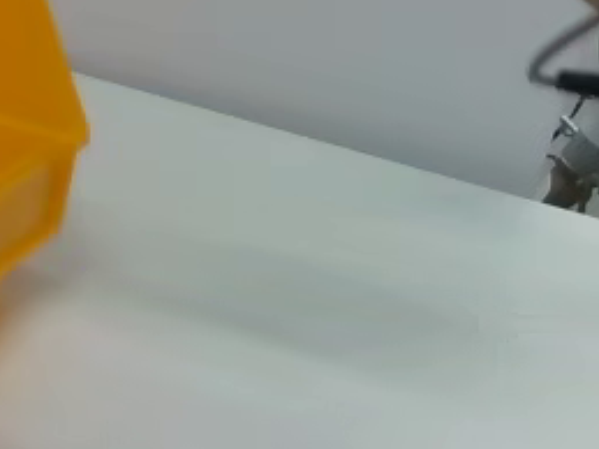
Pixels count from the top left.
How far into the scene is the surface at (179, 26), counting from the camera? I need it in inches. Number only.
31.1
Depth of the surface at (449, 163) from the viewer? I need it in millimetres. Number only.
797
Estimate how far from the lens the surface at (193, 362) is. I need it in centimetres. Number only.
48.6
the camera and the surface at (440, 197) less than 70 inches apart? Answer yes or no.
Yes.
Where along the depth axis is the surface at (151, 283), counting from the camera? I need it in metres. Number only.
0.541
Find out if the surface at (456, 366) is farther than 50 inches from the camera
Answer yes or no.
No.
